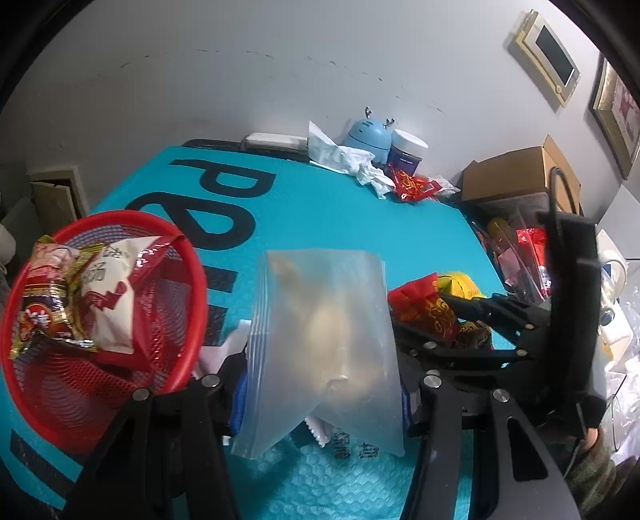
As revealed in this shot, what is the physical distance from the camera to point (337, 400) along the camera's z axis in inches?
3.19

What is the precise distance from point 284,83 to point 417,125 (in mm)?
276

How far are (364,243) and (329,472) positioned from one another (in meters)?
0.238

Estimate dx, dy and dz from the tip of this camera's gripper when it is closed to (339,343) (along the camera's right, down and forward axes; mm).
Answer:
(8, -7, -38)

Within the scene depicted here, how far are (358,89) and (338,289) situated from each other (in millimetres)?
438

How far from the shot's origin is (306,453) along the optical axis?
12.8 centimetres

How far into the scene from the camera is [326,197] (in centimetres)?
33.4

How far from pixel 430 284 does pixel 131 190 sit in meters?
0.368

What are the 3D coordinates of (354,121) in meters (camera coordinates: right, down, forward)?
(0.069, -0.293, 0.413)

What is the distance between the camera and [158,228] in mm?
151

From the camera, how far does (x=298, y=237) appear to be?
26.4 cm

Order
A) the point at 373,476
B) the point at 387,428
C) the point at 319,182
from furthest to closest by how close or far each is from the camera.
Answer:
the point at 319,182
the point at 373,476
the point at 387,428

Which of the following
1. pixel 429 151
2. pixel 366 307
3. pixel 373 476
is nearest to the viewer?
pixel 366 307

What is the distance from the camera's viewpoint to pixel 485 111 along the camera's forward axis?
35.7 centimetres

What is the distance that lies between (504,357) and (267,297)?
133mm

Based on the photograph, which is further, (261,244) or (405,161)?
(405,161)

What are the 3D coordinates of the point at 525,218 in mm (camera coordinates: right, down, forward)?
(414, -105, 354)

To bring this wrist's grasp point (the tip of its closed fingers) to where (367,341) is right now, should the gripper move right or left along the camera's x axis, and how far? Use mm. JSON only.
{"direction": "right", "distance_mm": 19}

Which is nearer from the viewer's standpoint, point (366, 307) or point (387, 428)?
point (387, 428)

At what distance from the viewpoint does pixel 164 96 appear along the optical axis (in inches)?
13.34

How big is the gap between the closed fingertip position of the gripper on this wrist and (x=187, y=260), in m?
0.092

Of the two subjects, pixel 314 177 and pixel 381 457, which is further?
pixel 314 177

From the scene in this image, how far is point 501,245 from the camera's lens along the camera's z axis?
372 millimetres

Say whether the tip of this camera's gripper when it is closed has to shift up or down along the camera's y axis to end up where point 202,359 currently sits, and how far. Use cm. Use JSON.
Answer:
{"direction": "down", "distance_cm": 2.0}

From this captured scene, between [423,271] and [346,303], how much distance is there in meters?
0.213

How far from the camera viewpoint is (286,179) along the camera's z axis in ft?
1.123

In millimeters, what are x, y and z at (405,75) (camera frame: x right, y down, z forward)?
(163, -370, 335)
